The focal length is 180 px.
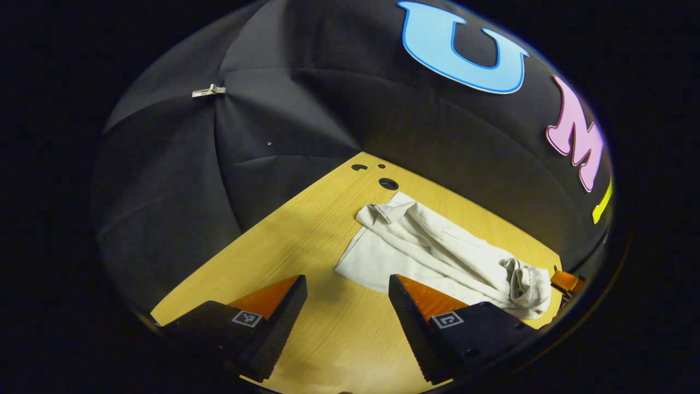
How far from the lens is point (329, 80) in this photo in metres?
0.358

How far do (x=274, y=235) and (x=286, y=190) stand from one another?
36.3 centimetres

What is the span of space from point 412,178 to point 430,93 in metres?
0.276

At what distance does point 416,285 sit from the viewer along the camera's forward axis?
11.8 centimetres

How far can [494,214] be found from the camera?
1.385 ft

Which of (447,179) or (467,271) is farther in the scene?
(447,179)

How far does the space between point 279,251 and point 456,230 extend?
35.3 centimetres

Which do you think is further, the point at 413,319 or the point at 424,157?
the point at 424,157

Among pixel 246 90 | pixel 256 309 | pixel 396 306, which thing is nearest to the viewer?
pixel 256 309

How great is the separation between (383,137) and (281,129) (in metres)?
0.302

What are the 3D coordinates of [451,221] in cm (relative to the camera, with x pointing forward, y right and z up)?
(36.0, 24.1, -5.7)

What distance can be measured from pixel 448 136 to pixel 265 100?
0.493m

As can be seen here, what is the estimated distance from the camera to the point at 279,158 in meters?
0.515

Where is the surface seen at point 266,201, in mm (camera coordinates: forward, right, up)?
(572, -296, -4)

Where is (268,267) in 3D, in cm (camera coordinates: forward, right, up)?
(20.2, -11.0, -10.4)

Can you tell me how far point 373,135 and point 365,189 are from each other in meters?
0.202

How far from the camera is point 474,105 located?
0.252m

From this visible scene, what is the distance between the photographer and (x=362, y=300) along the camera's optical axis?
7.51 inches

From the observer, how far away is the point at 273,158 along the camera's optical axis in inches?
19.95

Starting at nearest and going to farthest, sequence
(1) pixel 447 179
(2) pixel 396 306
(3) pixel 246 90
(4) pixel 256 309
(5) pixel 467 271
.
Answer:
(4) pixel 256 309 → (2) pixel 396 306 → (5) pixel 467 271 → (3) pixel 246 90 → (1) pixel 447 179

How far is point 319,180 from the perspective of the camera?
0.388 m

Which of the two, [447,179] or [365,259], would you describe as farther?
[447,179]

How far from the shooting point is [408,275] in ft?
0.750
